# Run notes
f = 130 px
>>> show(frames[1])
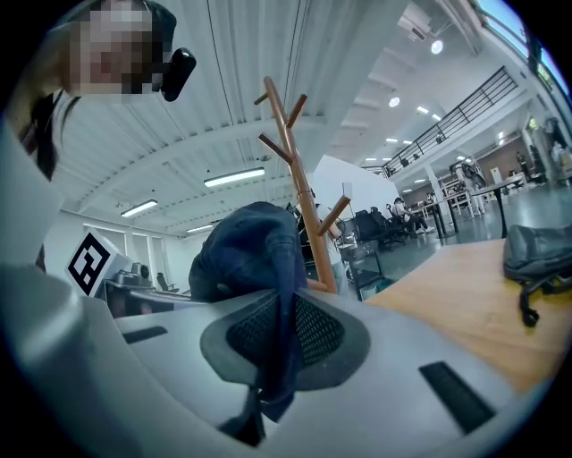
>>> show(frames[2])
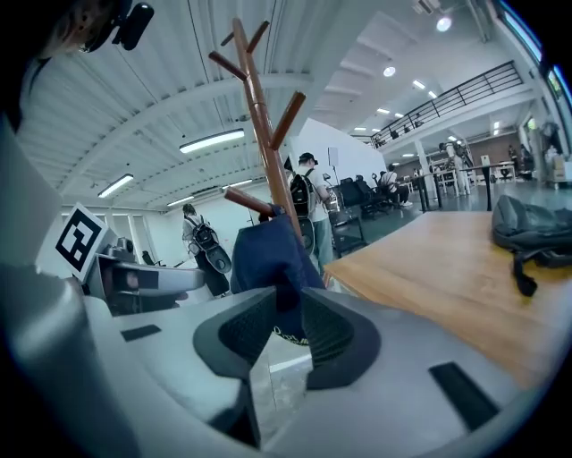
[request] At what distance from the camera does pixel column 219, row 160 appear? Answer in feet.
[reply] 11.0 feet
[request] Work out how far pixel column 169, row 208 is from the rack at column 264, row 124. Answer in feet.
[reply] 21.0 feet
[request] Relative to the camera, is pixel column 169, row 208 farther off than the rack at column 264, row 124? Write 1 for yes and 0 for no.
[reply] 1
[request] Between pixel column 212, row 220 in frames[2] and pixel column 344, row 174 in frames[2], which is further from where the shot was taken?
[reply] Pixel column 212, row 220 in frames[2]
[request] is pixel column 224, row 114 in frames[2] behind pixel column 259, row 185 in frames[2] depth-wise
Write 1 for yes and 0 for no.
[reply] 0
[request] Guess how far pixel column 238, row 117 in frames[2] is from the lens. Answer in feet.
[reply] 6.6 feet
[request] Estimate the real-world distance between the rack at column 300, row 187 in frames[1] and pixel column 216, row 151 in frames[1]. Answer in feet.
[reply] 8.1 feet
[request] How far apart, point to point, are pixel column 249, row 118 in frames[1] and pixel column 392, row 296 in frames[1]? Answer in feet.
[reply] 7.9 feet
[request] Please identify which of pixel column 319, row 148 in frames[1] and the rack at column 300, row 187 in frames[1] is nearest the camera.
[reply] The rack at column 300, row 187 in frames[1]
